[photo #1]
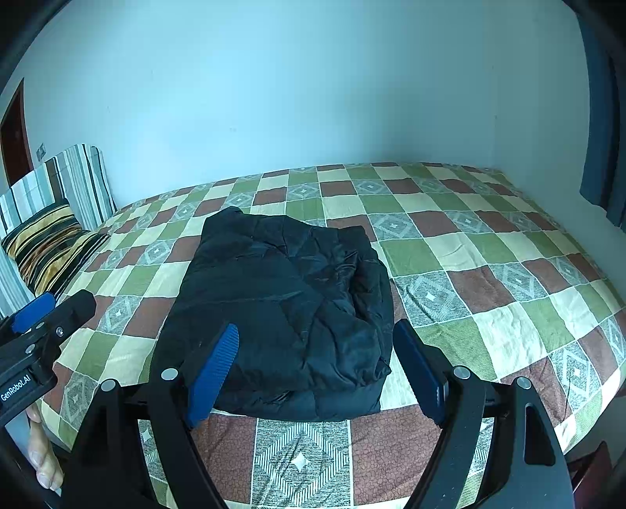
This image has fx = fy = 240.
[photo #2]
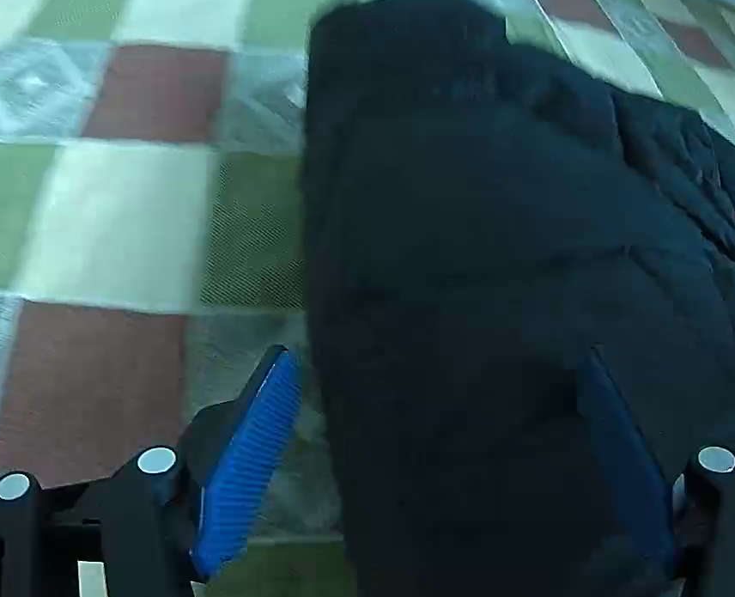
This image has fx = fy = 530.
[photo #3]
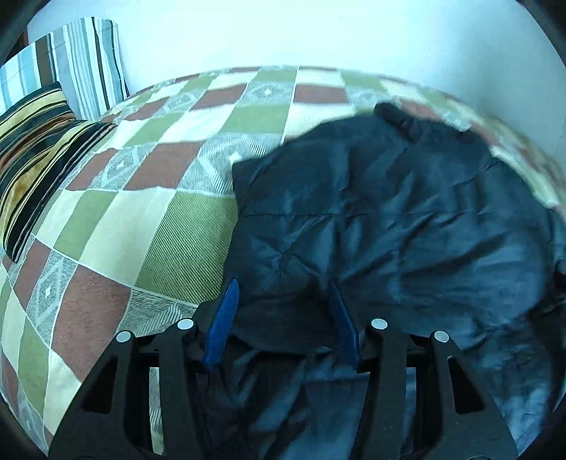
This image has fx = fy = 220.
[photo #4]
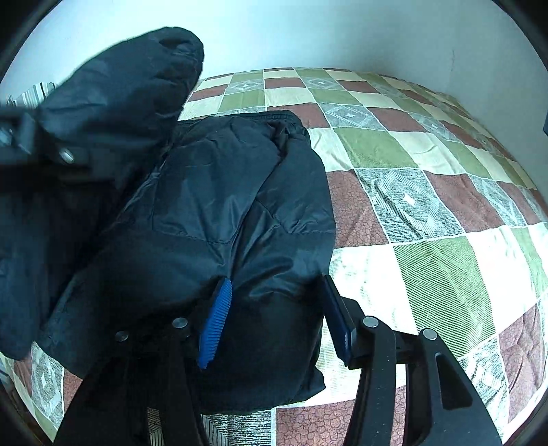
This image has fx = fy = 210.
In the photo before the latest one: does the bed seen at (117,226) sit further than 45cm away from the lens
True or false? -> false
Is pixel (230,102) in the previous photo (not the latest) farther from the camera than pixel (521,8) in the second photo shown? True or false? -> false
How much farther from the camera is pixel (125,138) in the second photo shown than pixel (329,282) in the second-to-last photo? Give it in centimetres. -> 17.7cm
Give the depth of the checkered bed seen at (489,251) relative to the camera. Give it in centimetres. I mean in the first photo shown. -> around 39.9cm
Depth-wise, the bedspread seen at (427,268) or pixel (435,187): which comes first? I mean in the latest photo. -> the bedspread seen at (427,268)
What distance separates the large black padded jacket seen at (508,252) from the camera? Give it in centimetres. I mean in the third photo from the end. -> around 15.4cm
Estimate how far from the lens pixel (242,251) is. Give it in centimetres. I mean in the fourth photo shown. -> around 11.9cm
